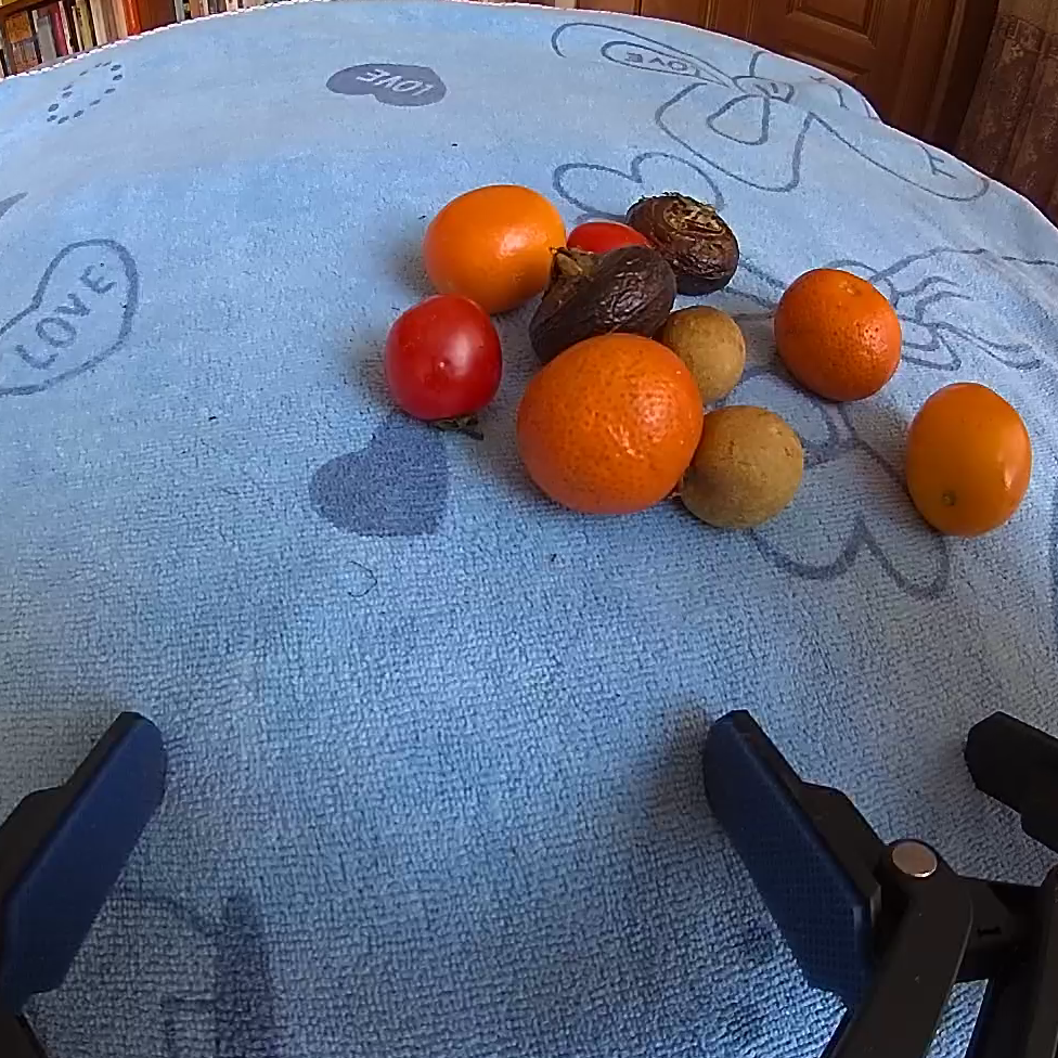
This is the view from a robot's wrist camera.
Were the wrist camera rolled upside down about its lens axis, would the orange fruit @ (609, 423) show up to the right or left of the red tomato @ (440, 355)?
Left

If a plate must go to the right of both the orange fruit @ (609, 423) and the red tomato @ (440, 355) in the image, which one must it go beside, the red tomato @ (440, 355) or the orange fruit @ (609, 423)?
The orange fruit

